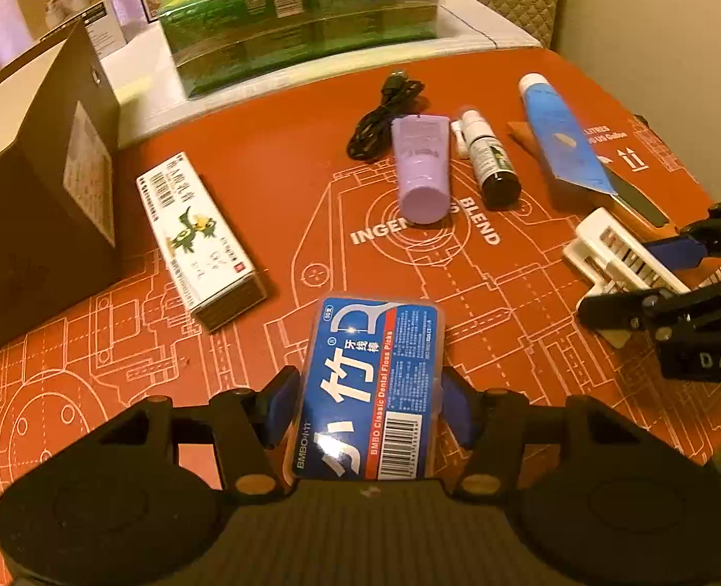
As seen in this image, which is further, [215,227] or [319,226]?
[319,226]

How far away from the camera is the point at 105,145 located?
0.247 m

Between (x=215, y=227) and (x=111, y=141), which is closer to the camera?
(x=215, y=227)

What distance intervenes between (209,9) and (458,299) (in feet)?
0.994

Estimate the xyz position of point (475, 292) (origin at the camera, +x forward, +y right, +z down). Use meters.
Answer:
(0.198, 0.061, 0.000)

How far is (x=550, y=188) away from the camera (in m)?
0.231

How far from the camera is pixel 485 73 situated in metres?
0.307

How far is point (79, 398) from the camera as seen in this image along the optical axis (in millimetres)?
176

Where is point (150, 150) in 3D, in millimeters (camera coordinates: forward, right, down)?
(281, -182, -121)

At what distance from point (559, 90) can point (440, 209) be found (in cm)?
22.3

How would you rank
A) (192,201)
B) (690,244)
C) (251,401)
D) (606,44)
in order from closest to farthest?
(251,401)
(690,244)
(192,201)
(606,44)

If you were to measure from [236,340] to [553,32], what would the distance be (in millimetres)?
1077

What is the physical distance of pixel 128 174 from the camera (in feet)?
0.881

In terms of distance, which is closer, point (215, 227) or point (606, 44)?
point (215, 227)

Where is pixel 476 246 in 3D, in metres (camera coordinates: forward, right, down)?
(0.212, 0.066, -0.026)

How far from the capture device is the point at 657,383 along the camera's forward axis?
0.162 meters

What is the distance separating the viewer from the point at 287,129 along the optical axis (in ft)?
0.905

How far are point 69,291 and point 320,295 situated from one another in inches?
6.54

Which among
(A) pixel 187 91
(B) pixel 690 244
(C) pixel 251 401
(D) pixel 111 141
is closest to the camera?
(C) pixel 251 401

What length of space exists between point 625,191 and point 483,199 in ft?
0.332

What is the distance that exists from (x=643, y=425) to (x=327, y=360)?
16.6 centimetres

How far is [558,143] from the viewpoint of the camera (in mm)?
217

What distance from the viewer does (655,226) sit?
0.188 meters
